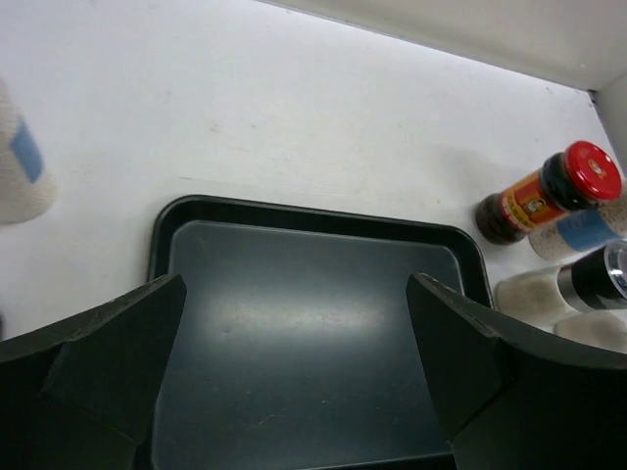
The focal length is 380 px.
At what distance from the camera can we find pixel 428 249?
429 millimetres

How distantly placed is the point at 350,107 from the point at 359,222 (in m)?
0.170

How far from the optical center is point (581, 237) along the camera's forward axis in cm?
43.7

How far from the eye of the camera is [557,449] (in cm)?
6.5

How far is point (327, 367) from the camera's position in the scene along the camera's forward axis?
1.117 feet

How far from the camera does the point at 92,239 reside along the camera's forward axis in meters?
0.315

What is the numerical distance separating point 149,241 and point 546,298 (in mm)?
385

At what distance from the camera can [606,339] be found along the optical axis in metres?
0.390

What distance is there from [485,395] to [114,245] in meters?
0.310

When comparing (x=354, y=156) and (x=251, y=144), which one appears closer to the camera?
(x=251, y=144)

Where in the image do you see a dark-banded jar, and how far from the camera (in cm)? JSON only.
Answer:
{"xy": [588, 284], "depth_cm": 34.1}

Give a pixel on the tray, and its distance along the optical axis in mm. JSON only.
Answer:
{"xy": [313, 217], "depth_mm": 371}

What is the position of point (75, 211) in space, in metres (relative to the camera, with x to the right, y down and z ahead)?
(-0.193, -0.024, 0.318)

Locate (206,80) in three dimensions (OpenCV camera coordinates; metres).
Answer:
(-0.109, -0.174, 0.412)

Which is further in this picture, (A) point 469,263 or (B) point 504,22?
(B) point 504,22

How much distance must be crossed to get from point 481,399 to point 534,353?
24mm

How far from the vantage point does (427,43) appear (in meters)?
0.578

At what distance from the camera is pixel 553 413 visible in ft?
0.203

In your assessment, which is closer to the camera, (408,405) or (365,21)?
(408,405)
